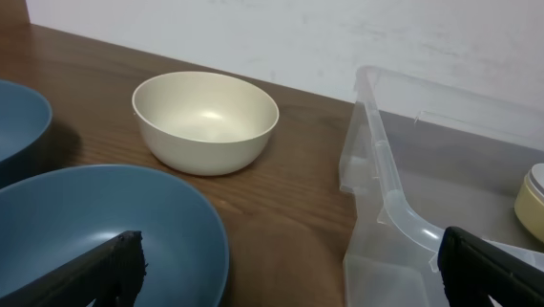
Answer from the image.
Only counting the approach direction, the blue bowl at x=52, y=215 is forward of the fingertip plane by 113 millimetres.
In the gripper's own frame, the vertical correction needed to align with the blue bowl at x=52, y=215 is 86 millimetres down.
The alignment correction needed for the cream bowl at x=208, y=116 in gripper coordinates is 112 millimetres left and 99 millimetres down.
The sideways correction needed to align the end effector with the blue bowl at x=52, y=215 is 178 millimetres left.
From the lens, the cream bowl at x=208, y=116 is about 447 millimetres away.
